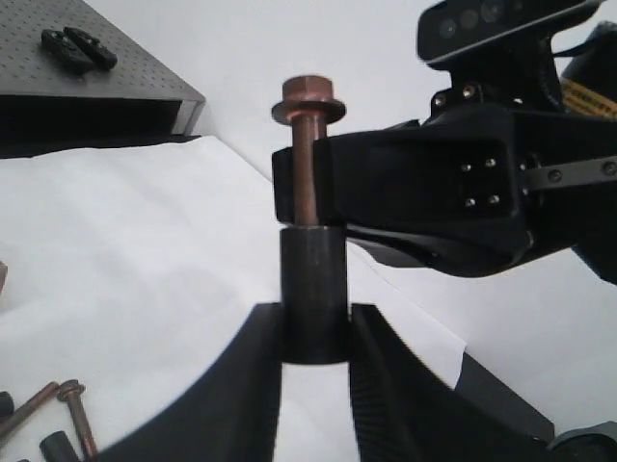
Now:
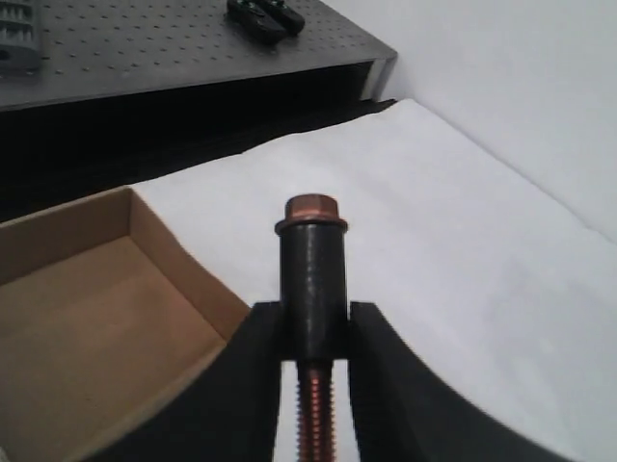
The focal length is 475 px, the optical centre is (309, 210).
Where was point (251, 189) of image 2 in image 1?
[38, 188]
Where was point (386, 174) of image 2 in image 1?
[178, 191]
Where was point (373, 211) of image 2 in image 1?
[158, 217]
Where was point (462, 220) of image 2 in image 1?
[239, 231]
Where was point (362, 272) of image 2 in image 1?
[135, 260]
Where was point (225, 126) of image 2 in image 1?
[22, 136]
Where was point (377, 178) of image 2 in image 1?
[169, 193]
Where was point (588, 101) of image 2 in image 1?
hidden
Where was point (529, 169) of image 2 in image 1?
hidden
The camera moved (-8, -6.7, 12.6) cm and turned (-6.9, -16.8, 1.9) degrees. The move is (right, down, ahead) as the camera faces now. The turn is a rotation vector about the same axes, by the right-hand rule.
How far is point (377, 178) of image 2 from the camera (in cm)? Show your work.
In image 1: (169, 193)
Lens distortion: small
Without the rotation = (169, 193) rotated by (6.9, 16.8, -1.9) degrees = (310, 139)
Shift in x = 310 − 377 = -67 px
Pixels from centre = 310 − 309 = 1 px
Depth = (focal length × move right − pixels from centre × move ahead) / shift = (475 × (-8) − 1 × 12.6) / (-67) = (-3800 − 12.6) / (-67) = -3812.6 / (-67) = 56.9 cm
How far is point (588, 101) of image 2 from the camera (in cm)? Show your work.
In image 1: hidden, so can't triangulate
Depth ≈ 61.3 cm
